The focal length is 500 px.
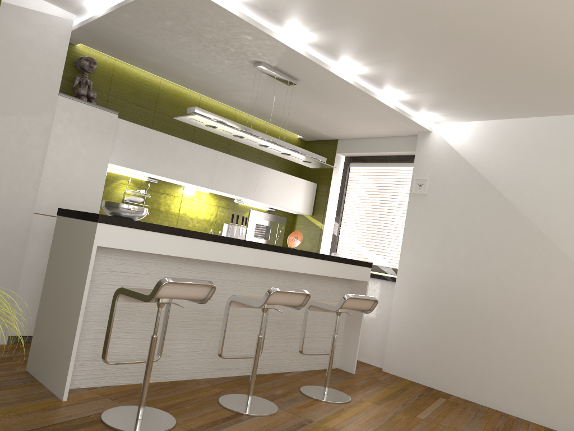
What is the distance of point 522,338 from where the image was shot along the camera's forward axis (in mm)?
4484

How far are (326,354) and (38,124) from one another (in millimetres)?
3047

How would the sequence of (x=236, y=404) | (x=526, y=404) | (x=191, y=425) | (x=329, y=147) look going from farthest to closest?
(x=329, y=147) > (x=526, y=404) > (x=236, y=404) > (x=191, y=425)

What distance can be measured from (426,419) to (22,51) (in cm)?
426

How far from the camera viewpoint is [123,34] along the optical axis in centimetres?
418

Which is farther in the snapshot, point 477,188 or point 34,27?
point 477,188

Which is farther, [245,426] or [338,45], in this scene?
[338,45]

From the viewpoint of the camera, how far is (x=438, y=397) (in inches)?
183

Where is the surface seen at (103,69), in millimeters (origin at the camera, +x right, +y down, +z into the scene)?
(-1784, -1423, 4845)

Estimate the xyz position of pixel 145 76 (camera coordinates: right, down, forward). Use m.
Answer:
(-1.47, -1.45, 5.16)

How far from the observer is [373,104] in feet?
16.0

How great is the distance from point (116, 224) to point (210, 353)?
56.2 inches

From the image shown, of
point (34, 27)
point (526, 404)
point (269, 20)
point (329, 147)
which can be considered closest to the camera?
point (269, 20)

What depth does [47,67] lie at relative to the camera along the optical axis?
404cm

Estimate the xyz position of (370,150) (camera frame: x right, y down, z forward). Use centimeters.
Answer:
(104, -81, 616)

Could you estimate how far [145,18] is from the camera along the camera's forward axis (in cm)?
379

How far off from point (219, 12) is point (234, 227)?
114 inches

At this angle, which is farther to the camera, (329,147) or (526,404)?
(329,147)

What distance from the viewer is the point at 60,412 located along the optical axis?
9.13 feet

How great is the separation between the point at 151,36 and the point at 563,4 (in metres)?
3.01

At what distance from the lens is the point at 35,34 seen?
3959 mm

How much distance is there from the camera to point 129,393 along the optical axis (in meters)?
3.30

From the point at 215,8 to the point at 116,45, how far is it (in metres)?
1.48
